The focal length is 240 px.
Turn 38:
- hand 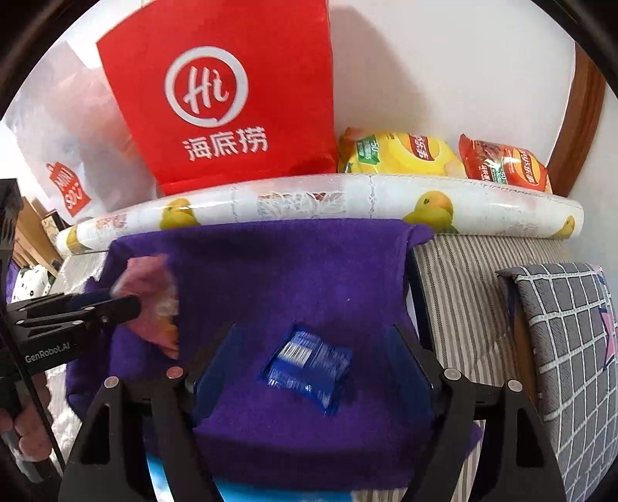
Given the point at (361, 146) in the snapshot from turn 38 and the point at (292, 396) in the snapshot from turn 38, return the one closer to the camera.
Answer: Between the point at (361, 146) in the snapshot from turn 38 and the point at (292, 396) in the snapshot from turn 38, the one more in the foreground is the point at (292, 396) in the snapshot from turn 38.
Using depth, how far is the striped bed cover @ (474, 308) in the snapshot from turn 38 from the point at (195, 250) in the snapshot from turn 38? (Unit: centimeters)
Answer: The striped bed cover @ (474, 308) in the snapshot from turn 38 and the point at (195, 250) in the snapshot from turn 38 are 28.3 centimeters apart.
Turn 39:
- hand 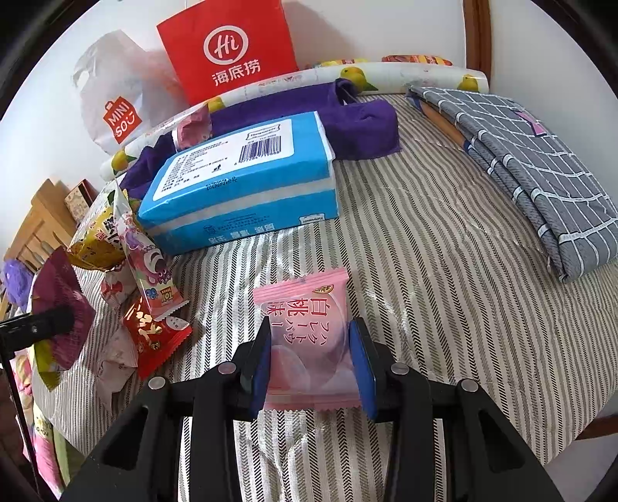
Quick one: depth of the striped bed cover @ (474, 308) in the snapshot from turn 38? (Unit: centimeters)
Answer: The distance between the lens and the striped bed cover @ (474, 308) in the snapshot from turn 38 is 18.7 centimeters.
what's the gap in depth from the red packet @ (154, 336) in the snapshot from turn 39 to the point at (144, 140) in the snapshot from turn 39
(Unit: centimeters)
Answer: From the viewpoint, the point at (144, 140) in the snapshot from turn 39 is farther than the red packet @ (154, 336) in the snapshot from turn 39 by approximately 21.3 centimeters.
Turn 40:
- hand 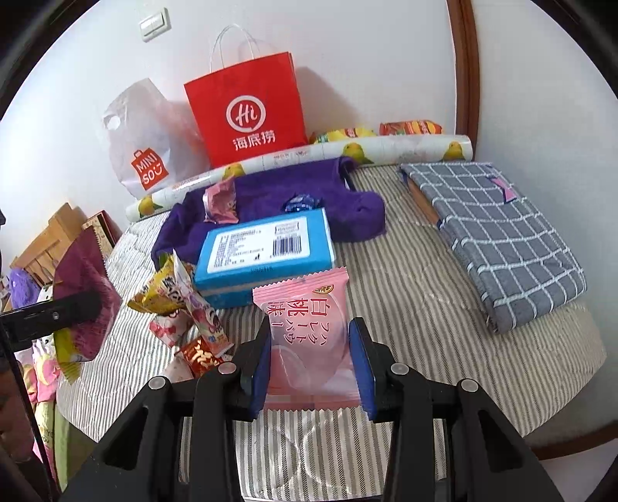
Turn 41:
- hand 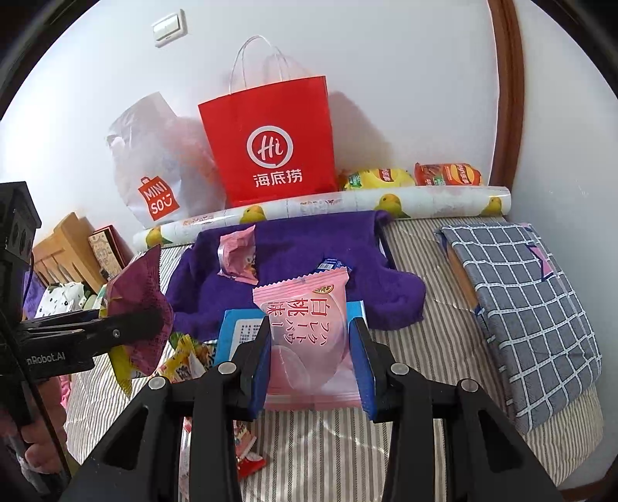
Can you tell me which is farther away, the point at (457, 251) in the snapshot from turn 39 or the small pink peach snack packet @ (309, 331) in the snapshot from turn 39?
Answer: Comparing the small pink peach snack packet @ (309, 331) in the snapshot from turn 39 and the point at (457, 251) in the snapshot from turn 39, the more distant object is the point at (457, 251) in the snapshot from turn 39.
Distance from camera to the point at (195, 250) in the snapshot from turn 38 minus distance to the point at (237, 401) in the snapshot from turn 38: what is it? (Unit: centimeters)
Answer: Taking the point at (237, 401) in the snapshot from turn 38 as the reference, the point at (195, 250) in the snapshot from turn 38 is farther away by 7.1 centimeters.
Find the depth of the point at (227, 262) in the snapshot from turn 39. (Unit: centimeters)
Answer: The camera depth at the point at (227, 262) in the snapshot from turn 39 is 17.3 centimeters.
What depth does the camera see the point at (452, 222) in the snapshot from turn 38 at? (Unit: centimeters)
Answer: The picture puts the point at (452, 222) in the snapshot from turn 38 at a depth of 20.1 centimeters.
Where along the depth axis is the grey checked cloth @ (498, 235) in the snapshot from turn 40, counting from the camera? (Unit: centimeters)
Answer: The grey checked cloth @ (498, 235) in the snapshot from turn 40 sits 25.6 centimeters from the camera.
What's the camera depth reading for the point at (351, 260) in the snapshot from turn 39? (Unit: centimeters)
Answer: The point at (351, 260) in the snapshot from turn 39 is at a depth of 15.5 centimeters.
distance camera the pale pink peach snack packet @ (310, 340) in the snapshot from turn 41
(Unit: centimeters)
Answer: From the look of it, the pale pink peach snack packet @ (310, 340) in the snapshot from turn 41 is 10.9 centimeters from the camera.
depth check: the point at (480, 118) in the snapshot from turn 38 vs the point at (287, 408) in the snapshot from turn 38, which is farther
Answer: Measured from the camera, the farther of the point at (480, 118) in the snapshot from turn 38 and the point at (287, 408) in the snapshot from turn 38 is the point at (480, 118) in the snapshot from turn 38.
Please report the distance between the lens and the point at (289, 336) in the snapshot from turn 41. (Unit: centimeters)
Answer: The camera is separated from the point at (289, 336) in the snapshot from turn 41 by 11.0 centimeters.
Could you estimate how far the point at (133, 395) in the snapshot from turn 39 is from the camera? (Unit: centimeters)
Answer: The distance between the lens and the point at (133, 395) in the snapshot from turn 39 is 12.0 centimeters.
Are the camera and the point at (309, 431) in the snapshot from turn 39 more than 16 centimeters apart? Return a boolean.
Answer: False
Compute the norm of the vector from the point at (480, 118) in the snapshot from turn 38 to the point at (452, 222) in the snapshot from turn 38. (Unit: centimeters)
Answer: The segment joining the point at (480, 118) in the snapshot from turn 38 and the point at (452, 222) in the snapshot from turn 38 has a length of 23.8 centimeters.
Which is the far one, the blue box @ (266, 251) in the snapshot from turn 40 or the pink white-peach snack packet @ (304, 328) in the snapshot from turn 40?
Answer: Depth comparison of the blue box @ (266, 251) in the snapshot from turn 40 and the pink white-peach snack packet @ (304, 328) in the snapshot from turn 40: the farther is the blue box.
